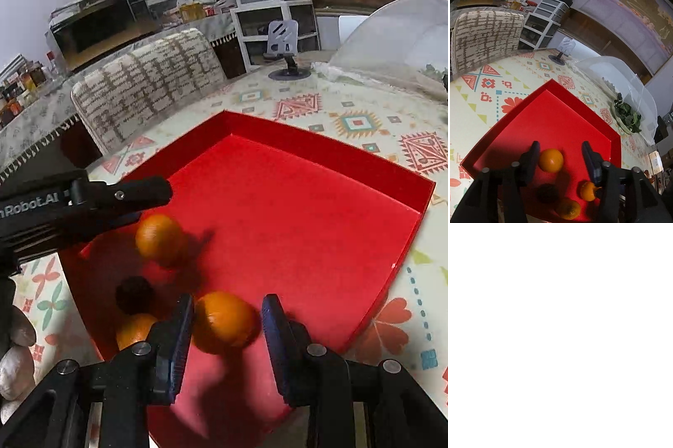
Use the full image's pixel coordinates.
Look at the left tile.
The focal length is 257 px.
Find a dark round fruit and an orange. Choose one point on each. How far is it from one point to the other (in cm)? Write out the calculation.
Dark round fruit: pixel (133, 294), depth ≈ 16.1 cm
Orange: pixel (160, 237), depth ≈ 17.8 cm
Difference across the image ≈ 4.1 cm
Depth difference = 17.8 − 16.1 = 1.7 cm
Total distance = √(difference across the image² + depth difference²) = √(4.1² + 1.7²) = 4.4 cm
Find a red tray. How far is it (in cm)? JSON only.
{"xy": [292, 196], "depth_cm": 20.6}
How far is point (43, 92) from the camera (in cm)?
75.5
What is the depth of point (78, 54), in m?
0.796
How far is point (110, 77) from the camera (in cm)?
46.3
